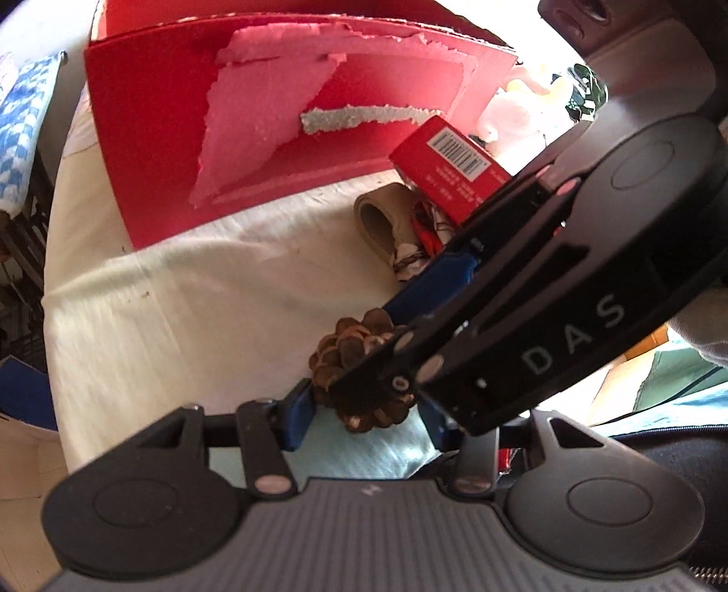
As seen in the photo, which lies farther from the camera: the spot at pixel (131,150) or the spot at pixel (151,394)?
spot at pixel (151,394)
As seen in the photo, which lies farther from the camera: the spot at pixel (419,145) or the spot at pixel (314,82)?
spot at pixel (419,145)
As seen in the photo, which lies farther from the camera: the spot at pixel (147,66) or the spot at pixel (351,49)?
spot at pixel (351,49)
depth from camera for the spot at pixel (108,420)
[cm] Number only.
11.0
Measure the straight-line distance from the spot at pixel (108,420) to the spot at pixel (314,82). [cm] Number only.
18.3
what's the real distance the spot at pixel (351,49) to the spot at pixel (147,66)
[cm] Number only.
9.2
